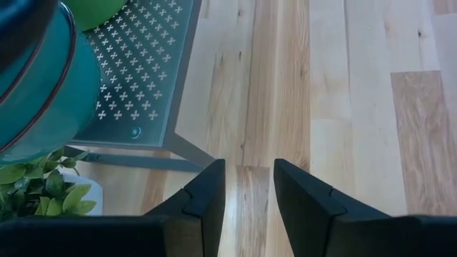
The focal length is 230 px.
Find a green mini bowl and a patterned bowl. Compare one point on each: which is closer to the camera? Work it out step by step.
Green mini bowl: at (93, 11), depth ~ 19.7 cm
Patterned bowl: at (50, 81), depth ~ 12.1 cm
Comparison: 12.1 < 19.7
Answer: patterned bowl
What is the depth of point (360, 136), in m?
0.249
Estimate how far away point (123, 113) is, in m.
0.174
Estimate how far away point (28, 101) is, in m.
0.114
